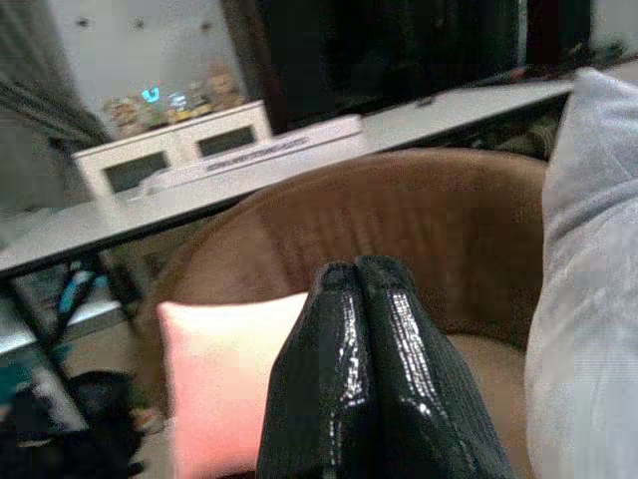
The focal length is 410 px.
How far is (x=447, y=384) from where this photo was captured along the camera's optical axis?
0.06 m

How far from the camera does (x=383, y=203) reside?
84.2 cm

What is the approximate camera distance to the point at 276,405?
0.216 ft

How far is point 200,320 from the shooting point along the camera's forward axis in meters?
0.65

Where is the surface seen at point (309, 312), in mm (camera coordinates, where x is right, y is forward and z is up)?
(-2, 74, -14)

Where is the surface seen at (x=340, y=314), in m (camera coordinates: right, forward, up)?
(0.003, 0.070, -0.013)

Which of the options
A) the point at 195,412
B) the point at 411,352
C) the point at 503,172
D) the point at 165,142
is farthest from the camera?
the point at 165,142

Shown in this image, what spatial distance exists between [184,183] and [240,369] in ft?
2.73

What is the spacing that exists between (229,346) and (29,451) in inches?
30.82

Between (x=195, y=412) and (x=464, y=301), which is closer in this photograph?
(x=195, y=412)

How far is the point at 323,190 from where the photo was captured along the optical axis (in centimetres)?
87.3

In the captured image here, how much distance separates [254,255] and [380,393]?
0.78m

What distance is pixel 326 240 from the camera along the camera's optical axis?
0.85 meters

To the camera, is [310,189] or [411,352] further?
[310,189]

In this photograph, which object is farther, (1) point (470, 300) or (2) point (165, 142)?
(2) point (165, 142)

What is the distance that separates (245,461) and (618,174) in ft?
1.85

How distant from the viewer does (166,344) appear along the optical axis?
2.161ft

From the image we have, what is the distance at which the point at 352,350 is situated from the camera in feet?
0.21

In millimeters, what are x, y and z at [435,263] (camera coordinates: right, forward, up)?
(229, 808, -53)

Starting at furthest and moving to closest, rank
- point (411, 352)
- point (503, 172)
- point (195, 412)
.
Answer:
point (503, 172) → point (195, 412) → point (411, 352)

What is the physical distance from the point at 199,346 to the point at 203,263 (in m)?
0.21

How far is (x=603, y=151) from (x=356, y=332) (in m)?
0.28

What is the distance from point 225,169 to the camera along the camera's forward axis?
4.208 ft
